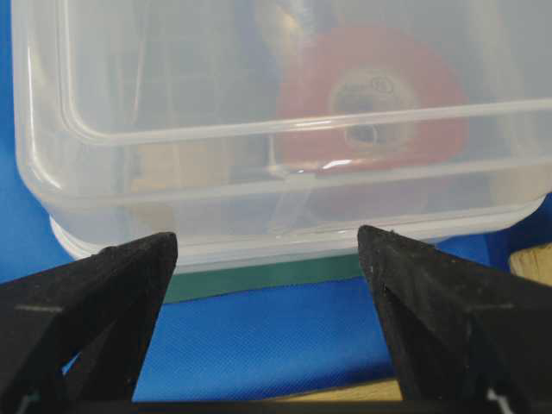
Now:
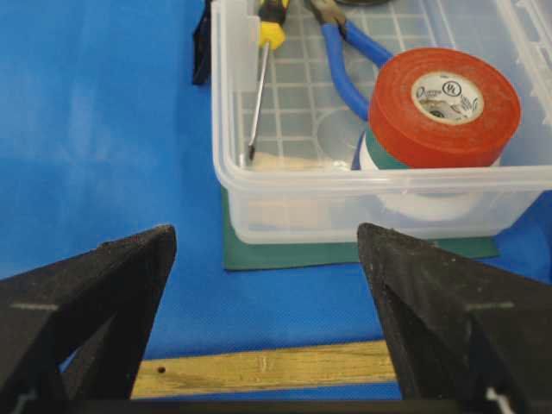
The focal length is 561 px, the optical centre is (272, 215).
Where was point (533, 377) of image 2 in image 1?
on the gripper
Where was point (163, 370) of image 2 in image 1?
out of view
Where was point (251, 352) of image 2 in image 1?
out of view
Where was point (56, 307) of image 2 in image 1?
on the gripper
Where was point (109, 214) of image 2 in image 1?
out of view
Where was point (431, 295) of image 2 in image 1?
on the gripper
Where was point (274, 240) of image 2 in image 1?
hidden
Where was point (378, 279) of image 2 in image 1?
on the gripper
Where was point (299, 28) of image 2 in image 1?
out of view
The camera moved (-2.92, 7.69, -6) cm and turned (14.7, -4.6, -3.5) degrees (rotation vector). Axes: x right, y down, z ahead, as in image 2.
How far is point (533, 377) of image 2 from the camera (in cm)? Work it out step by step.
In image 1: it moves with the camera, so can't triangulate
Depth ≈ 7.8 cm
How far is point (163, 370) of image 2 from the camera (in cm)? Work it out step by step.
In image 1: out of view, so can't triangulate
Depth ≈ 27.9 cm
